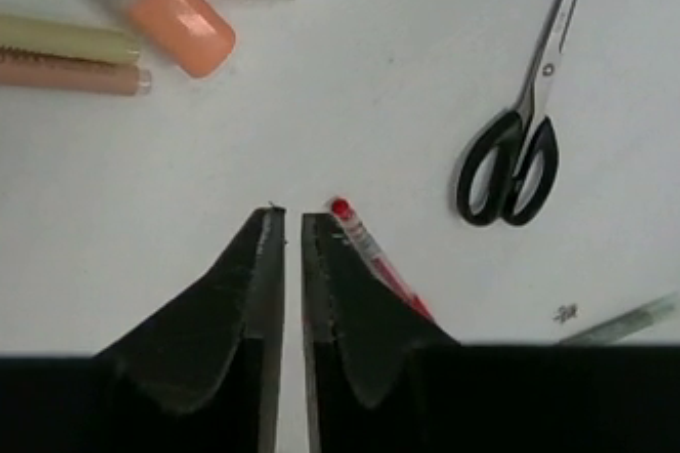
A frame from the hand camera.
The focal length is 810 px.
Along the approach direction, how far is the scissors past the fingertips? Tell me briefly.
About 177mm, forward only.

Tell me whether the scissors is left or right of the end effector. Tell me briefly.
For the scissors, it's right.

